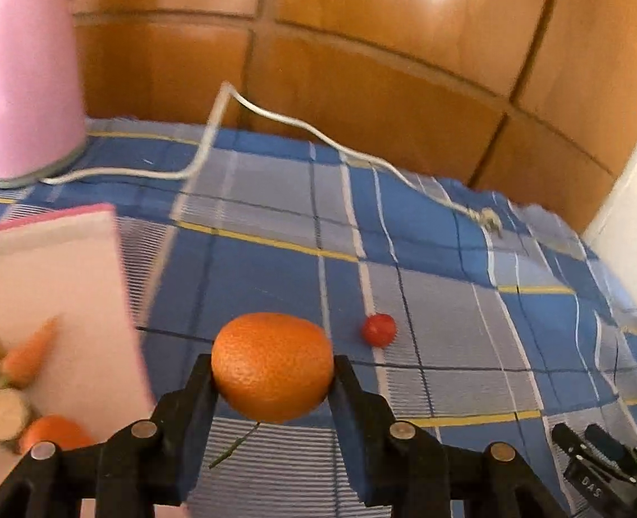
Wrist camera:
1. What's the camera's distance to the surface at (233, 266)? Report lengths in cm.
~26.2 cm
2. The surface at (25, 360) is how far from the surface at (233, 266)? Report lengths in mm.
~167 mm
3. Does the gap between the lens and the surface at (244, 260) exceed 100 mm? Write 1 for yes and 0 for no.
1
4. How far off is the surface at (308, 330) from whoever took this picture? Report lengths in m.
~0.106 m
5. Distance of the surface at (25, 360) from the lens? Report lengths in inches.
~5.3 in
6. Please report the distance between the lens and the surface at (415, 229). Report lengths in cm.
~37.7 cm
